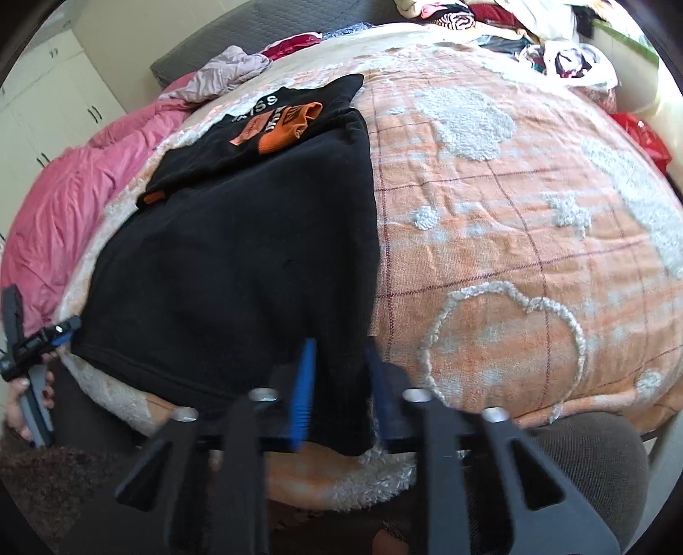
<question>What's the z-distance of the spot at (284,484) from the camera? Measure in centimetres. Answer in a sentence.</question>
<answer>The spot at (284,484) is at a depth of 11.7 cm.</answer>
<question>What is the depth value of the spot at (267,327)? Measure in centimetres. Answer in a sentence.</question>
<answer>The estimated depth of the spot at (267,327) from the camera is 14.0 cm.</answer>
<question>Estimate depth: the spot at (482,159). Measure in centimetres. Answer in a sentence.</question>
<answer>The camera sees the spot at (482,159) at a depth of 15.4 cm.</answer>
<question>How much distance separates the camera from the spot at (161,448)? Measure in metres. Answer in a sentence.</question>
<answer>The range from the camera to the spot at (161,448) is 0.048 m.</answer>
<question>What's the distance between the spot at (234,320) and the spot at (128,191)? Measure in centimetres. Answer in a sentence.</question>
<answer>In the real scene, the spot at (234,320) and the spot at (128,191) are separated by 60.3 cm, point to point.</answer>
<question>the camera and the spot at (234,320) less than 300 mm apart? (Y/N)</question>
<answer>Y.</answer>
